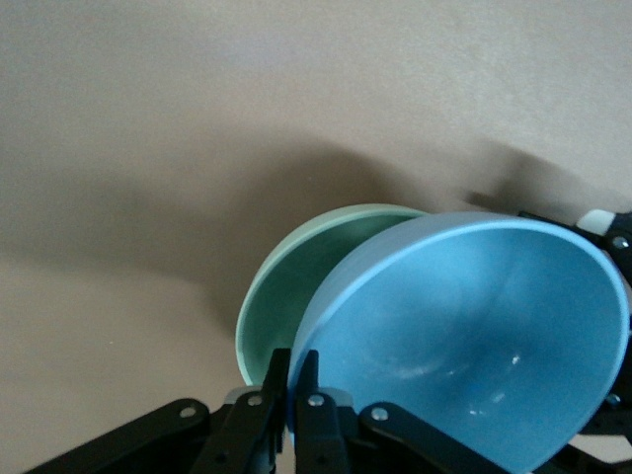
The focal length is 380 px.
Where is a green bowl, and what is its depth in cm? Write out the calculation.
Location: (297, 286)
Opposite edges: (236, 348), (375, 204)
Size in the image = √((375 − 236)² + (348 − 204)²) = 200 px
Physical size ≈ 10.1 cm
Distance from the camera = focal length × physical size ÷ size in the image = 380 × 10.1 ÷ 200 = 19.2 cm
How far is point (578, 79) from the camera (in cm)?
19.4
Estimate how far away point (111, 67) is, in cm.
17.4
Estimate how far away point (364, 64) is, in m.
0.183
